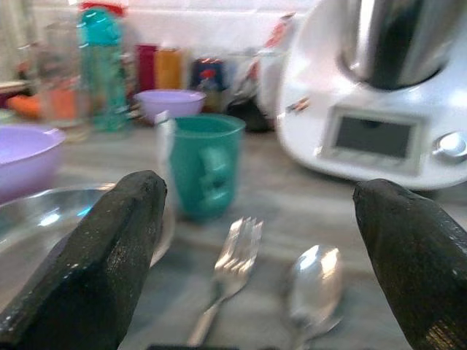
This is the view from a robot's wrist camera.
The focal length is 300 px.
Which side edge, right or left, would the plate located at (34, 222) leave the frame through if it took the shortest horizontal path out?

Left

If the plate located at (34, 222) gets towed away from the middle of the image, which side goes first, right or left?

Left

